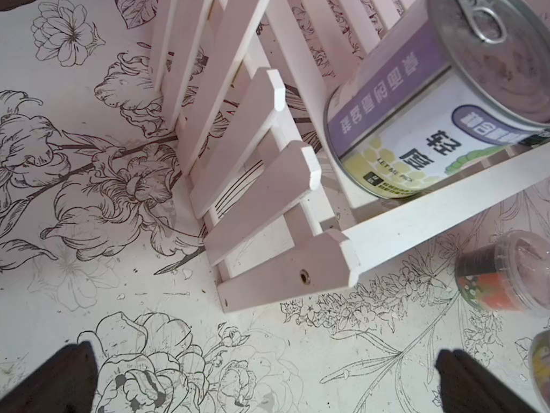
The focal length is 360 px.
Q: lateral offset of the red-orange cup at (509, 271) from the end effector's fingertips.
Options: 8.2 inches right | 8.2 inches left

8.2 inches right

How far away along the pointing direction is the red-orange cup at (509, 271) from the gripper fingertips?
Options: 9.8 inches | 6.9 inches

6.9 inches

